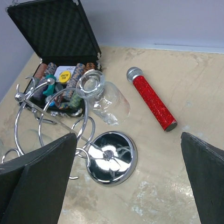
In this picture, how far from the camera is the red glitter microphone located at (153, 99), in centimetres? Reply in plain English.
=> Approximately 49.9 cm.
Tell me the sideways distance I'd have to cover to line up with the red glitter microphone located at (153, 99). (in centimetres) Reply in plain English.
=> Around 6.6 cm right.
